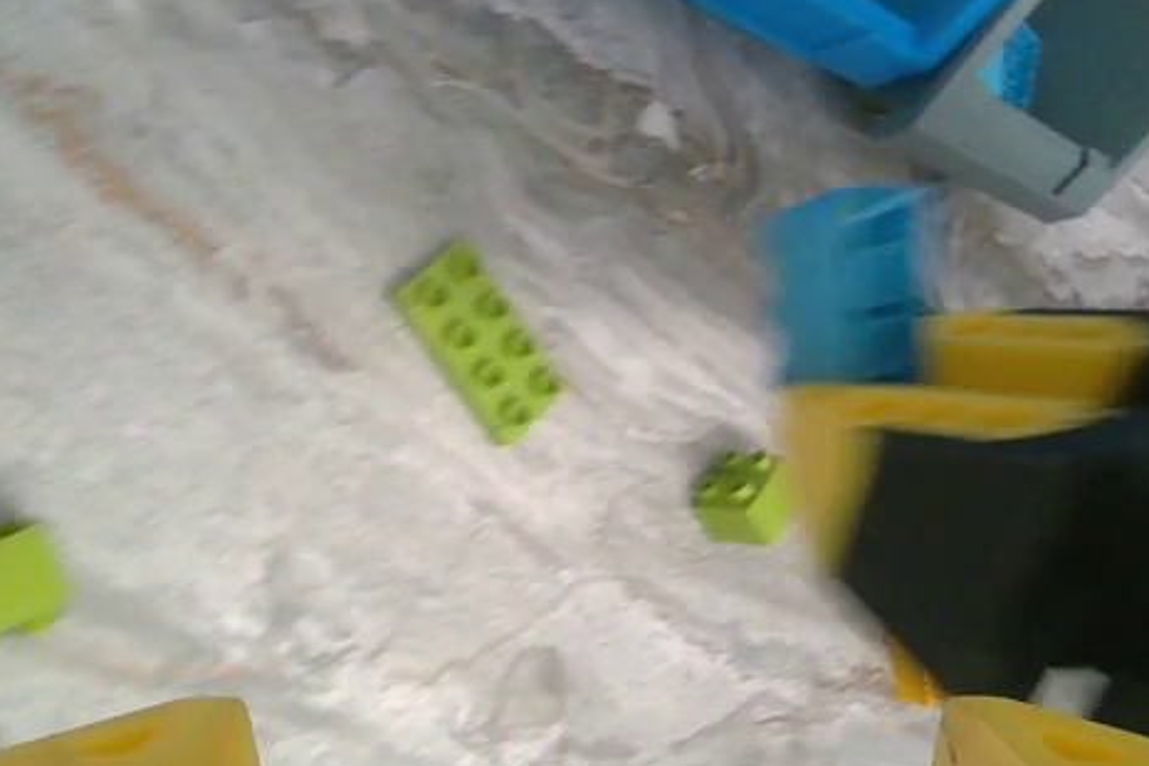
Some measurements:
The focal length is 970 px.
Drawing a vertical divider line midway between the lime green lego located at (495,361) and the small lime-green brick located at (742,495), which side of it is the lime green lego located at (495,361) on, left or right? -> left
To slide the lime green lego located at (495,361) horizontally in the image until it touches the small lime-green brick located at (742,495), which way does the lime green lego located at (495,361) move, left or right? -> right
